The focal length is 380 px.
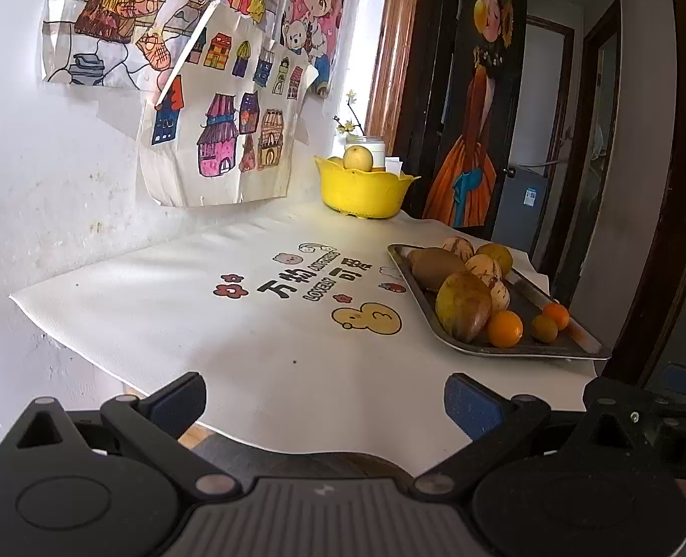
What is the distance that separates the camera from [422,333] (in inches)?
12.36

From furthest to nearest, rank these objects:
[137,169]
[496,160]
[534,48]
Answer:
[534,48], [496,160], [137,169]

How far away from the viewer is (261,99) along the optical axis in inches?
19.93

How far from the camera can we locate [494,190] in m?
1.553

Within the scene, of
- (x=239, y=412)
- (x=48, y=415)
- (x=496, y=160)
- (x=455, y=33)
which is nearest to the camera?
(x=48, y=415)

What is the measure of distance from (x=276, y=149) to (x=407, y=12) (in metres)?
0.493

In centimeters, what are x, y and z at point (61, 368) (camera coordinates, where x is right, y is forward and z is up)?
(-27.5, 28.2, -8.8)

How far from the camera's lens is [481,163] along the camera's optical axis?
136.3cm

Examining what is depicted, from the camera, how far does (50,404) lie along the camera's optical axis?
0.072 metres

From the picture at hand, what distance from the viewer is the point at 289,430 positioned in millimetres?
180

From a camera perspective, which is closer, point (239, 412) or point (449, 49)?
point (239, 412)

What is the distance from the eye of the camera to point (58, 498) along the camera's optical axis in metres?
0.041

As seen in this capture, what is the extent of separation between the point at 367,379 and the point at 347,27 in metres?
0.782

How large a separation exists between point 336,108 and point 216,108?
1.338 ft

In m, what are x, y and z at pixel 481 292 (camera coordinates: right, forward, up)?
(0.118, 0.302, -0.011)

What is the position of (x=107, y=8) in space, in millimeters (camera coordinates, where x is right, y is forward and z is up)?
(-204, 214, 242)

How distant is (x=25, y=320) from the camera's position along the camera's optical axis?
237 mm

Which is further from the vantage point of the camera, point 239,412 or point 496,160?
point 496,160

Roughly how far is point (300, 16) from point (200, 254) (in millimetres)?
457

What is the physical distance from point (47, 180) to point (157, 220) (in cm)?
15.7

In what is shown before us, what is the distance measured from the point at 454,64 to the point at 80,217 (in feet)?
3.703

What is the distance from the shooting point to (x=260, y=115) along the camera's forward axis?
512mm
